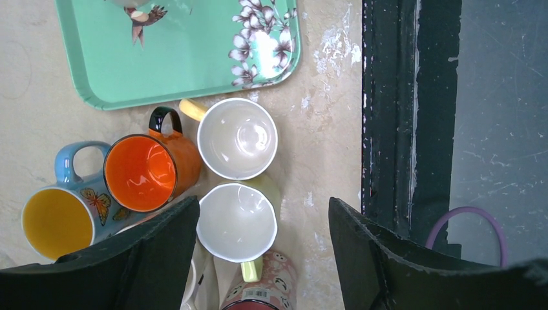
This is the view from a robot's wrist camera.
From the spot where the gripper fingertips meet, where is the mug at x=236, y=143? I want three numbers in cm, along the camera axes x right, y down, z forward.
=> (-4.7, -4.2, 22.0)
